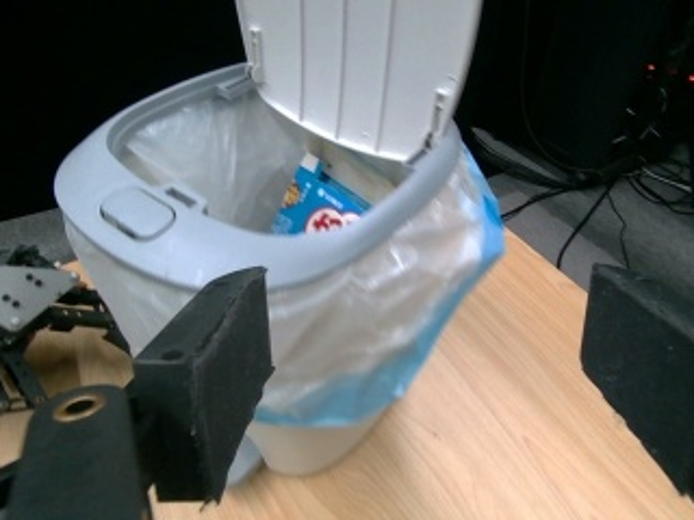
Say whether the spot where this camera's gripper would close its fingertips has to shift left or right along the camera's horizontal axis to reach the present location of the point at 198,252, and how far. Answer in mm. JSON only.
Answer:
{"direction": "left", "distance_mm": 80}

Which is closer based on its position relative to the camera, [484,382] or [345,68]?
[345,68]

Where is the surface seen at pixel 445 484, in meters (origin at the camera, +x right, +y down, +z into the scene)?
(0.079, 0.180, 0.370)

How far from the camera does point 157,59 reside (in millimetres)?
1272

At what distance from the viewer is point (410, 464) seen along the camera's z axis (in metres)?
0.38

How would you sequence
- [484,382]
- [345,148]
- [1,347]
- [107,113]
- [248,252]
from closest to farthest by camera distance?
[248,252]
[345,148]
[1,347]
[484,382]
[107,113]

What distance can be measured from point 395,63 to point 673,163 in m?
2.05

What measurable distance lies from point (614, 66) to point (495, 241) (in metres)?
1.46

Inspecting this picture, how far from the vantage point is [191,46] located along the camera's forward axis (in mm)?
1289

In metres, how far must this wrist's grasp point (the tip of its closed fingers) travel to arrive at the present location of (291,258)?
0.10

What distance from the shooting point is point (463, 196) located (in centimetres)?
25.3

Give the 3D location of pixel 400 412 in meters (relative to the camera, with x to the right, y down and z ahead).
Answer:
(0.048, 0.136, 0.414)

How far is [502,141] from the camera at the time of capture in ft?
5.85

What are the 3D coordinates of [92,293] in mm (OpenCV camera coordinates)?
(-227, 30, 440)

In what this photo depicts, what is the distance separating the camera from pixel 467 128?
1749 mm

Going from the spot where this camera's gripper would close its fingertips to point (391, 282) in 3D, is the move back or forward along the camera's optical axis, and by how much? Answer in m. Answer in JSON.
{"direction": "forward", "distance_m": 0.109}

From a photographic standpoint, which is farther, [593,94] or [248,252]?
[593,94]

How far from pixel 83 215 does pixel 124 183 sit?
2.4cm

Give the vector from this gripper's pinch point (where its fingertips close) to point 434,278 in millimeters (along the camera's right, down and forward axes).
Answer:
(25, 1, 118)

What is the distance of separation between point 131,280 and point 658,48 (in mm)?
1963

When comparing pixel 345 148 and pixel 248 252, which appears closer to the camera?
pixel 248 252

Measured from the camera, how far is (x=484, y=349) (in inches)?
18.05

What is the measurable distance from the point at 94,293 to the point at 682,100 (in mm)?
2084

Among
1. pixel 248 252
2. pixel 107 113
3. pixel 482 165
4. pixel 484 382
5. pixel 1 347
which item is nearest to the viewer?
pixel 248 252

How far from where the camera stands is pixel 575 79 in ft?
4.80

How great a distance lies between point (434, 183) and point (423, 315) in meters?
0.07

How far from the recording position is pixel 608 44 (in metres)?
1.35
